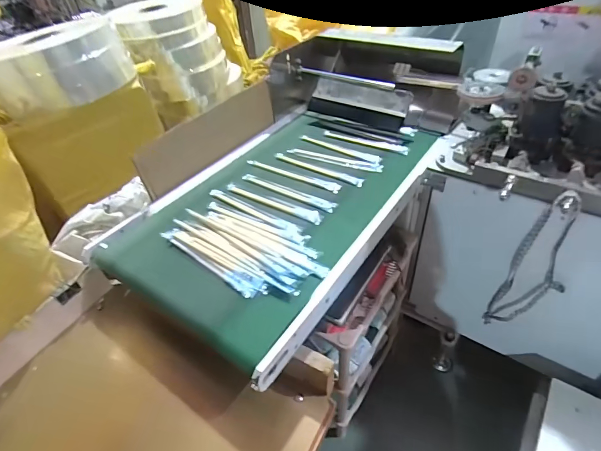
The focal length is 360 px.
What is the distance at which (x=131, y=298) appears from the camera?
2.389 feet

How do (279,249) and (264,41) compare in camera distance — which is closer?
(279,249)

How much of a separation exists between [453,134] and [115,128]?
0.988 meters

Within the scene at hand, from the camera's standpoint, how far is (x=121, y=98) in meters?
1.104

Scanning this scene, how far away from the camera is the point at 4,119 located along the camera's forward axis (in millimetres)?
899

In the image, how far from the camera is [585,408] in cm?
72.7

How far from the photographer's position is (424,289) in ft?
3.239

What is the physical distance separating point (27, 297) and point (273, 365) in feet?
1.450

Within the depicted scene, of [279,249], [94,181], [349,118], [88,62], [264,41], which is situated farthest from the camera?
[264,41]

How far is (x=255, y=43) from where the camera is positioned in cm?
255.3

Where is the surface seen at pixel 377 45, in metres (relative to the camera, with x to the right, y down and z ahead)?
(0.199, -0.465, 0.925)

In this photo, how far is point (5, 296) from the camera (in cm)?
56.1

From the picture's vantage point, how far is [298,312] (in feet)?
1.701

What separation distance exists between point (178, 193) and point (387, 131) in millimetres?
499

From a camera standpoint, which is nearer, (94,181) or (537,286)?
(537,286)

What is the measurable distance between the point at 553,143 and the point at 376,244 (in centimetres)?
41.8

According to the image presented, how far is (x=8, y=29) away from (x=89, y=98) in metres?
1.414

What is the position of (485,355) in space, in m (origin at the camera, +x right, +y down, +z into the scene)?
(0.564, 0.396, 1.091)

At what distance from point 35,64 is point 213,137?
54.0cm

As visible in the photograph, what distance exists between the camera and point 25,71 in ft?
3.034

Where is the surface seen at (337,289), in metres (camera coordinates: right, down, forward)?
(0.060, 0.103, 0.578)

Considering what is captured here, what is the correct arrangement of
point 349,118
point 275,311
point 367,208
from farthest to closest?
1. point 349,118
2. point 367,208
3. point 275,311

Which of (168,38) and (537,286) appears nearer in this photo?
(537,286)
